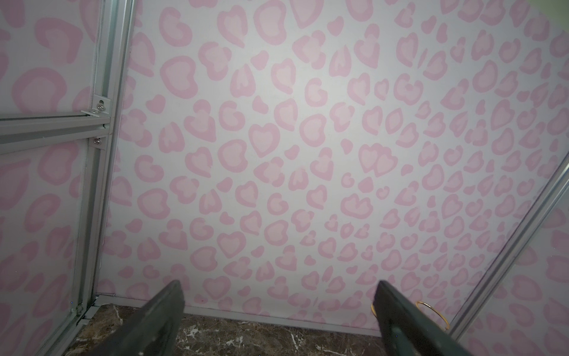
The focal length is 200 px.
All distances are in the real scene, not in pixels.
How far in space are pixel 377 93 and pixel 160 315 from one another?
0.548 m

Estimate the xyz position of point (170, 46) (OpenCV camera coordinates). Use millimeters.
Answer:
(-200, -233, 376)

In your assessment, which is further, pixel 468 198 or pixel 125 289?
pixel 468 198

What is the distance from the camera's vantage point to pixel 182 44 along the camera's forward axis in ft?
1.244

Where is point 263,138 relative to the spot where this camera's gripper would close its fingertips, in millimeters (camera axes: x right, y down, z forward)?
(-31, -136, 363)

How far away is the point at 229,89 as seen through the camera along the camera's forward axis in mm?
416

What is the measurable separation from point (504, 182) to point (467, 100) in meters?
0.296

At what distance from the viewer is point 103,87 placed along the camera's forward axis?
1.144 ft

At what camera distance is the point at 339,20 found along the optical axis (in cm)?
41.9

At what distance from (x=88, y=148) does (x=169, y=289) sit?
0.430 m

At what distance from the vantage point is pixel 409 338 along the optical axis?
0.070 meters

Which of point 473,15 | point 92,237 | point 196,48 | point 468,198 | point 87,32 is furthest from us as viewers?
point 468,198

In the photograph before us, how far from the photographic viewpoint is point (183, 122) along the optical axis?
16.42 inches

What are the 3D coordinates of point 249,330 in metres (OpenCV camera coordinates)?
(-0.070, 0.377, 0.524)

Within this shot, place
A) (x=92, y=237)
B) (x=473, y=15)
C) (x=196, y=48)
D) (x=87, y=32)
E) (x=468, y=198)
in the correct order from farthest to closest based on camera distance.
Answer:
(x=468, y=198)
(x=473, y=15)
(x=92, y=237)
(x=196, y=48)
(x=87, y=32)

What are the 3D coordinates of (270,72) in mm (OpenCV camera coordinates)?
(-13, -209, 423)

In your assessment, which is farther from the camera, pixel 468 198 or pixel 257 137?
pixel 468 198

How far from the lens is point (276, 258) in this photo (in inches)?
21.74

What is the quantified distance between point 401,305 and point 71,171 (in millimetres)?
498

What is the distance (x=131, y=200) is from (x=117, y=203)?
0.100 feet

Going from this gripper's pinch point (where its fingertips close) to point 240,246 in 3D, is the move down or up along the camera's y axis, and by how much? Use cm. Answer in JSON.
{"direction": "down", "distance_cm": 11.7}

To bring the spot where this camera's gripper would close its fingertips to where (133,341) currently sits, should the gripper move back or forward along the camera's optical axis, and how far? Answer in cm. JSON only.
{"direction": "back", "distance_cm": 3.1}

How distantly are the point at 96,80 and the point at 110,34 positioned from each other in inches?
3.02

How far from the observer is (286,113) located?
45.2 centimetres

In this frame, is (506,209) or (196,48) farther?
(506,209)

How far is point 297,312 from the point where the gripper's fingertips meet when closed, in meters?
0.629

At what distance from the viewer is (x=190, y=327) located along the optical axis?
0.481m
